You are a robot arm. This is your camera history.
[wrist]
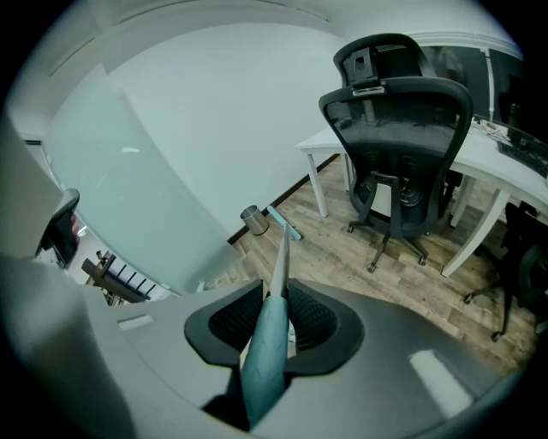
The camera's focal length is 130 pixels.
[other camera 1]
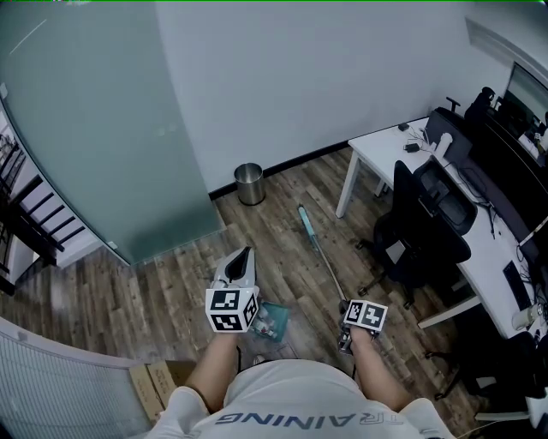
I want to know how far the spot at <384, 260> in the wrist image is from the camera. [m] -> about 0.72 m
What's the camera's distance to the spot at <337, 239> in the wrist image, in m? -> about 1.02 m
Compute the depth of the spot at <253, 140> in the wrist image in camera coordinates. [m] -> about 1.29 m
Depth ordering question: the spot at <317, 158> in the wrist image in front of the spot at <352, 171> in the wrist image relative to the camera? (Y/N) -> N
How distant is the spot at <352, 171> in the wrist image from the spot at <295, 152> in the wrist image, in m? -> about 0.79 m
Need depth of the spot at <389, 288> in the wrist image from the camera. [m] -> about 0.59 m
